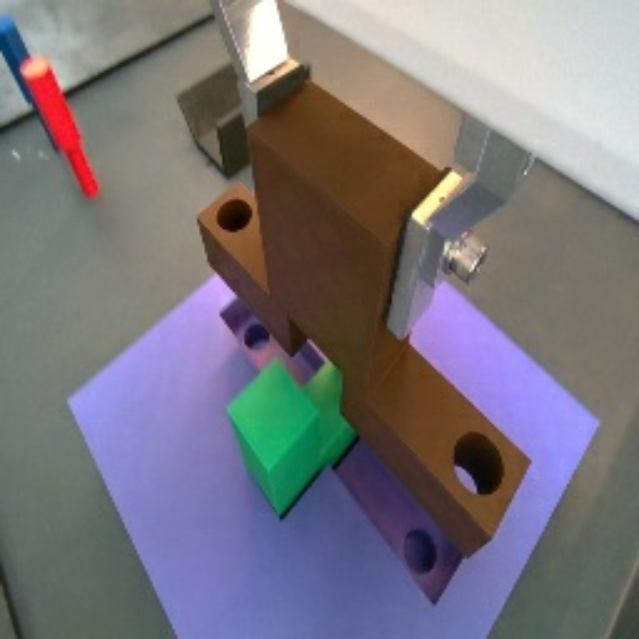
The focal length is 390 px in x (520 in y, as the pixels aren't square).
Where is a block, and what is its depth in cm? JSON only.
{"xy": [273, 420], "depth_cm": 17.5}
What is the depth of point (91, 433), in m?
0.23
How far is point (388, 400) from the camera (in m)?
0.17
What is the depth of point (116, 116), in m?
0.46
